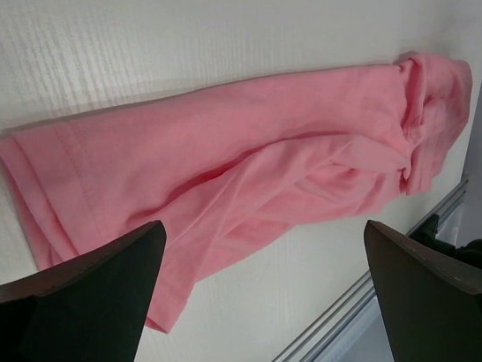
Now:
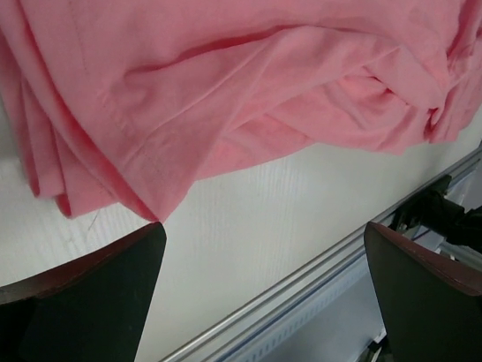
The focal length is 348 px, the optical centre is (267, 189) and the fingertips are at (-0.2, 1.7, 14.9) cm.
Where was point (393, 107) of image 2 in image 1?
[361, 180]
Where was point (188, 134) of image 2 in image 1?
[182, 255]
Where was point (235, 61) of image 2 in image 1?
[212, 193]
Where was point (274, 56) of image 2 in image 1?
[244, 179]
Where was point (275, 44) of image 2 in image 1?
[244, 171]
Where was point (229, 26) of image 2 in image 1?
[205, 164]
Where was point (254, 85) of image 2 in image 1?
[231, 205]
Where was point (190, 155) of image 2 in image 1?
[186, 271]
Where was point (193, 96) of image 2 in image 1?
[182, 228]
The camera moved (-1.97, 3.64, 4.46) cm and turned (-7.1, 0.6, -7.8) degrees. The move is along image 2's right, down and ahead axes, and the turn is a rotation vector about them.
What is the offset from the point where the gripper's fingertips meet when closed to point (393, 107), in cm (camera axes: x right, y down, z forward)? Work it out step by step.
In image 1: (361, 180)
Lens distortion: small
Without the rotation = (361, 180) rotated by (7.1, -0.6, 7.8) degrees = (361, 149)
Shift in y = 149 - 107 = 42 px
Pixels from centre = 149 - 189 = -40 px
Depth = (focal length * move down - pixels from centre * move ahead) / shift = (348 * 3.64 - (-40) * 4.46) / 42 = (1266.72 - (-178.4)) / 42 = 1445.12 / 42 = 34.4 cm
Right of the camera = (x - centre x) * depth / focal length = (393 - 267) * 34.4 / 348 = 12.5 cm
Down from the camera = (y - centre y) * depth / focal length = (107 - 189) * 34.4 / 348 = -8.1 cm
From the fingertips = (right, down, depth) - fingertips = (12.5, -8.1, 34.4) - (-0.2, 1.7, 14.9) = (12.7, -9.8, 19.5) cm
Between the fingers? no
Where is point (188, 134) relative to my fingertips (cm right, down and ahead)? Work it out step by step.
In image 1: (182, 255)
Lens distortion: small
Without the rotation = (182, 255) rotated by (7.1, -0.6, 7.8) degrees = (174, 199)
Shift in y = 199 - 134 = 65 px
Pixels from centre = 199 - 189 = 10 px
Depth = (focal length * move down - pixels from centre * move ahead) / shift = (348 * 3.64 - 10 * 4.46) / 65 = (1266.72 - 44.6) / 65 = 1222.12 / 65 = 18.8 cm
Right of the camera = (x - centre x) * depth / focal length = (188 - 267) * 18.8 / 348 = -4.3 cm
Down from the camera = (y - centre y) * depth / focal length = (134 - 189) * 18.8 / 348 = -3.0 cm
From the fingertips = (right, down, depth) - fingertips = (-4.3, -3.0, 18.8) - (-0.2, 1.7, 14.9) = (-4.1, -4.7, 3.9) cm
Between the fingers? no
